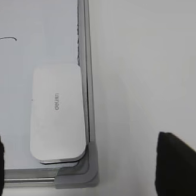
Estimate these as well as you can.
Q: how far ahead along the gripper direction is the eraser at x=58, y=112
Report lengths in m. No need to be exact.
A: About 0.20 m
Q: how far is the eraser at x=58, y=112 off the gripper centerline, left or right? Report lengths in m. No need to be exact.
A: 0.02 m left
